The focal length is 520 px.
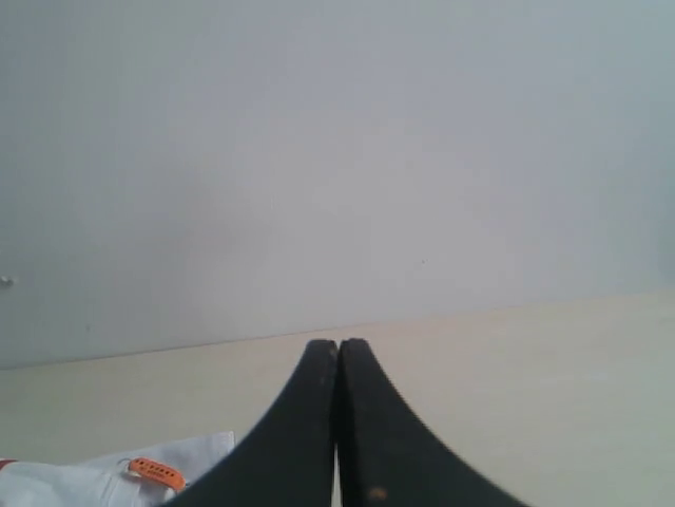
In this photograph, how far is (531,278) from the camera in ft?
2.174

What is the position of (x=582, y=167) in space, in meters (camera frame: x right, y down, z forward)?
(0.287, -0.076, 0.609)

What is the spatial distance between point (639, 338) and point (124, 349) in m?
0.635

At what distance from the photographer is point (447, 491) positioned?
63 mm

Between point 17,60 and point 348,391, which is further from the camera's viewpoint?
point 17,60

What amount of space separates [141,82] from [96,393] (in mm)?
368

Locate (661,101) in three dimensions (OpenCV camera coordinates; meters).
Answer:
(0.361, -0.145, 0.582)

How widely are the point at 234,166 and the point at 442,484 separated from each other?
57.9 cm

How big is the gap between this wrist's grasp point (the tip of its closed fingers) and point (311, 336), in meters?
0.576

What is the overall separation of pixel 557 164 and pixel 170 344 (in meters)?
0.542

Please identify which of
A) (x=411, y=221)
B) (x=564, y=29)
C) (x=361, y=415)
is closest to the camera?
(x=361, y=415)

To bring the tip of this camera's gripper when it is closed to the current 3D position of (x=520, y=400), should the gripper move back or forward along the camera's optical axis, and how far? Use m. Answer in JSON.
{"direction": "forward", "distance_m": 0.385}

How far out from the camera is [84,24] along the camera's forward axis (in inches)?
22.22

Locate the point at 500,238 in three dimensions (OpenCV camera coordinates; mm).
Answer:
(203, 7, 643)

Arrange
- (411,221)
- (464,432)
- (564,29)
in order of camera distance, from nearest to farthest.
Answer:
1. (464,432)
2. (564,29)
3. (411,221)

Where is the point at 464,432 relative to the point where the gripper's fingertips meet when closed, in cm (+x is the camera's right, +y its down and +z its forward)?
(11.5, 14.7, 35.5)

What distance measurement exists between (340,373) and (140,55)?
567 millimetres

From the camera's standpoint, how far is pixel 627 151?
1.973ft

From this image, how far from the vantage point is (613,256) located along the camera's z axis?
2.132ft

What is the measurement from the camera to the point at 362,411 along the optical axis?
0.280ft

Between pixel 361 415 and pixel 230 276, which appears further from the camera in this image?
pixel 230 276

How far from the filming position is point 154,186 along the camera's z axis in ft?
2.060

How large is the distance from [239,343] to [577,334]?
0.417 metres

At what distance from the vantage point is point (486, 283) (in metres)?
0.667

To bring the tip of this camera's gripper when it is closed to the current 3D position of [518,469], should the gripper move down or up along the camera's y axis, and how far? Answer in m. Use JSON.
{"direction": "down", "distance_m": 0.159}

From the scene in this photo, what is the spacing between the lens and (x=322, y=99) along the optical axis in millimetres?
588

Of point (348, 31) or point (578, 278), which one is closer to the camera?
point (348, 31)
